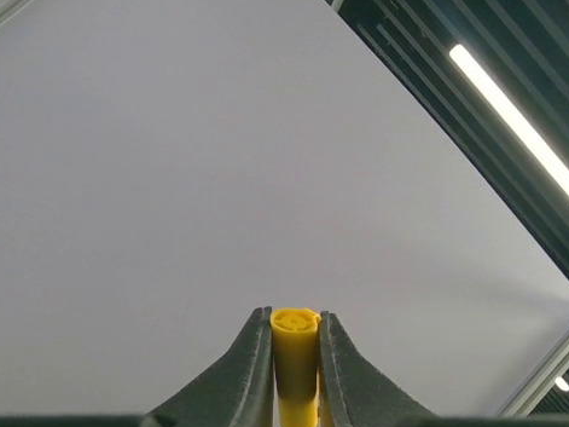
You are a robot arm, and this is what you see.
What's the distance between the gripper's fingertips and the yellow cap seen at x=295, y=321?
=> 14 millimetres.
